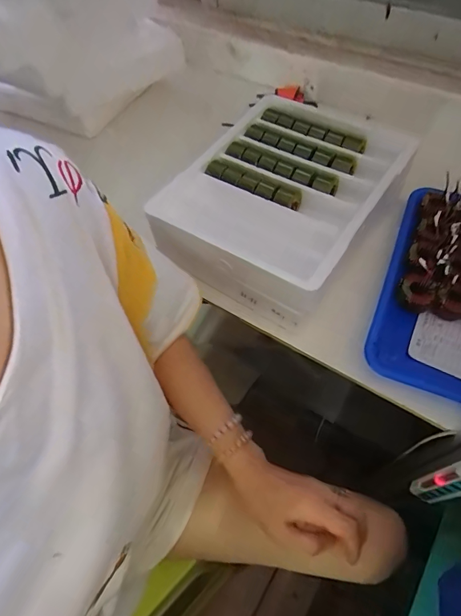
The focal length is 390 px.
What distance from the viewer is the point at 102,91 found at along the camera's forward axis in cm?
83.3

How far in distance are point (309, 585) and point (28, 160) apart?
108.8 cm

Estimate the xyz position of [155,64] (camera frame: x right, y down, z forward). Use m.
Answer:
(-0.152, -0.494, 0.785)

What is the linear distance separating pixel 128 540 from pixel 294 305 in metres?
0.301

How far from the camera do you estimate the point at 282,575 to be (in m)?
0.967

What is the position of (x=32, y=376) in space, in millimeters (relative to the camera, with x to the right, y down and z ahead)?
(-119, 41, 233)

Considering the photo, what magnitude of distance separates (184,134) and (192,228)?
0.409 metres

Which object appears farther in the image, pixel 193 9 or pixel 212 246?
pixel 193 9

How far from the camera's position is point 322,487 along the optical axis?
16.45 inches

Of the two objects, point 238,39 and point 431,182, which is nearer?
point 431,182

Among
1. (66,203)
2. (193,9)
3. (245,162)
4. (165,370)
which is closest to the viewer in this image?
(66,203)

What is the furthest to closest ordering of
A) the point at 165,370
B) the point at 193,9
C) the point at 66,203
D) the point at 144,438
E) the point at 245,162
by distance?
the point at 193,9
the point at 245,162
the point at 165,370
the point at 144,438
the point at 66,203

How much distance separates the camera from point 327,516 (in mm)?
392

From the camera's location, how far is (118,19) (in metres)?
0.770

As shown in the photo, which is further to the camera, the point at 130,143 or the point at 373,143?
the point at 130,143

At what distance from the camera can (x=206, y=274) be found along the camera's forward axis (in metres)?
0.530

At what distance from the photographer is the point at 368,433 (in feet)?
2.808

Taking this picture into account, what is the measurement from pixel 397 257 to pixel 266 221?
212mm

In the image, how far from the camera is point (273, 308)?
487 mm

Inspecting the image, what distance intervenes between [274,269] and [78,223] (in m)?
0.234

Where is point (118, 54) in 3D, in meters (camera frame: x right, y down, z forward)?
(-0.232, -0.524, 0.800)

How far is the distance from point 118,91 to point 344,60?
18.29 inches

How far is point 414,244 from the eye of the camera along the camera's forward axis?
539 mm
